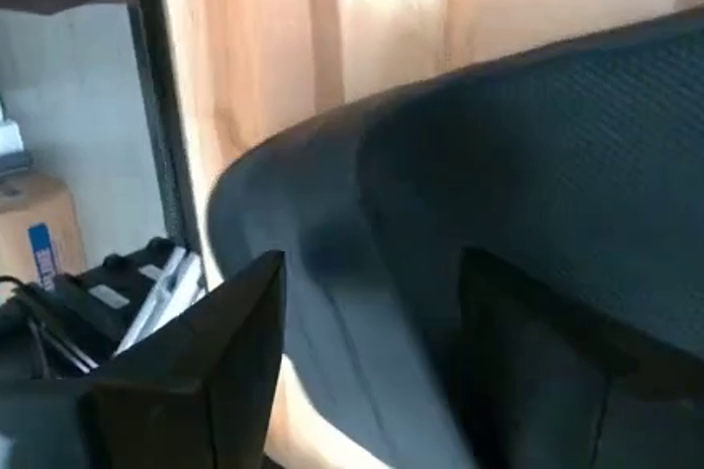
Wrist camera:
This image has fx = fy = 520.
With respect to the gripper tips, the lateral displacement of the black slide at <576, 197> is 4 cm to the right.
